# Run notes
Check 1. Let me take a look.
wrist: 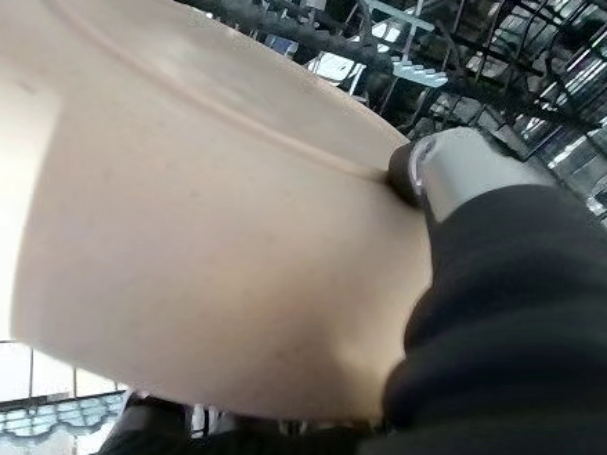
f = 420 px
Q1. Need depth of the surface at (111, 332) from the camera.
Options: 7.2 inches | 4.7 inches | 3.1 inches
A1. 3.1 inches

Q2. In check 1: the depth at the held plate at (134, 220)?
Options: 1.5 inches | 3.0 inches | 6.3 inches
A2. 3.0 inches

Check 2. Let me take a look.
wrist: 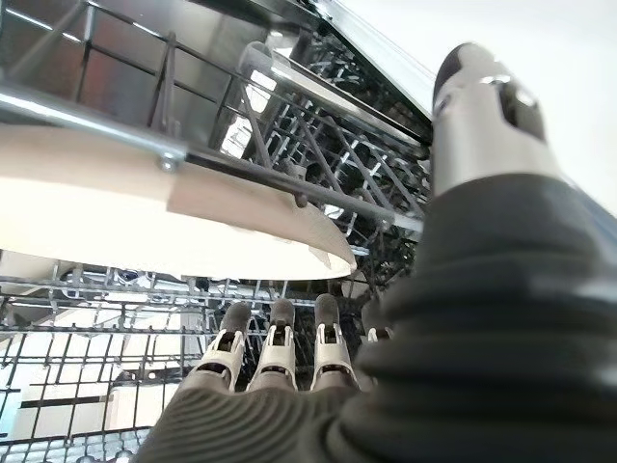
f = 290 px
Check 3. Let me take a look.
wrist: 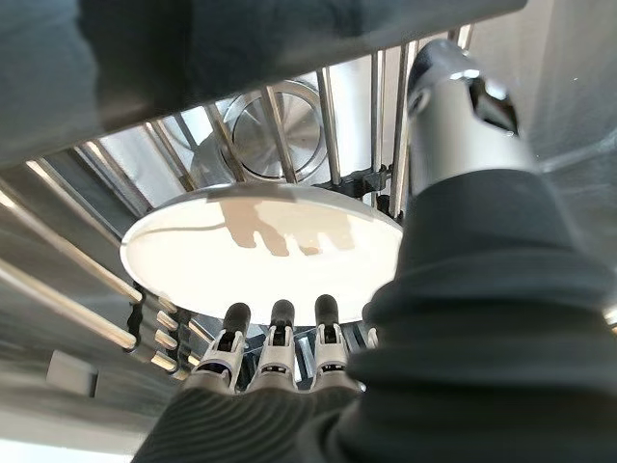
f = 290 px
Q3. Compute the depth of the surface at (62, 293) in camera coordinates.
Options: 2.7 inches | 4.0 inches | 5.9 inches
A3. 5.9 inches

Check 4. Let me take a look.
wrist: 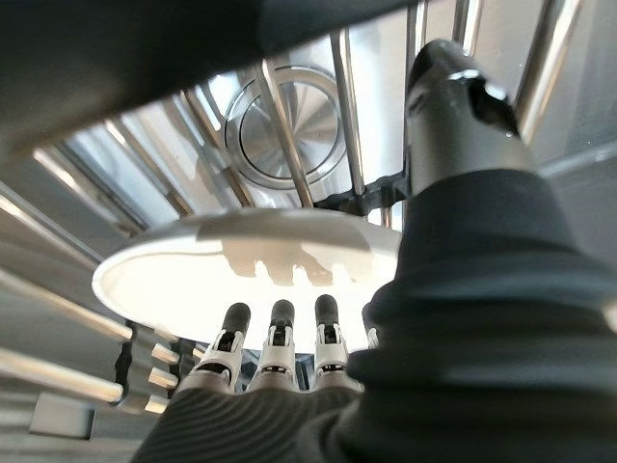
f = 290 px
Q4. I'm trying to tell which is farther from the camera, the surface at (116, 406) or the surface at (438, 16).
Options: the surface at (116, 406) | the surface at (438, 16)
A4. the surface at (438, 16)

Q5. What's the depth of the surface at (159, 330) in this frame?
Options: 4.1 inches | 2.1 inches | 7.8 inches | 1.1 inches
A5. 7.8 inches

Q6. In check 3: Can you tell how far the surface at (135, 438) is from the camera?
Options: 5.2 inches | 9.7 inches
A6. 9.7 inches

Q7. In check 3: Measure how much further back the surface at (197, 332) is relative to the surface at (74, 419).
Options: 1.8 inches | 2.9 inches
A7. 2.9 inches

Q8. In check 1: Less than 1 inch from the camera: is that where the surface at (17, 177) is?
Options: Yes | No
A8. No

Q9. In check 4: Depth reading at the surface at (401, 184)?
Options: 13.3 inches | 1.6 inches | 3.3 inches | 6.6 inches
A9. 6.6 inches

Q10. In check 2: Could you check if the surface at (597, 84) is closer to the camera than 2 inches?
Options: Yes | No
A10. No

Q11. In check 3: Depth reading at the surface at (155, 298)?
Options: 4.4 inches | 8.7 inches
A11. 8.7 inches

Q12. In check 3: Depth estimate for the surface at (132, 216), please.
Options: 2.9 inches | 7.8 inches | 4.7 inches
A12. 7.8 inches

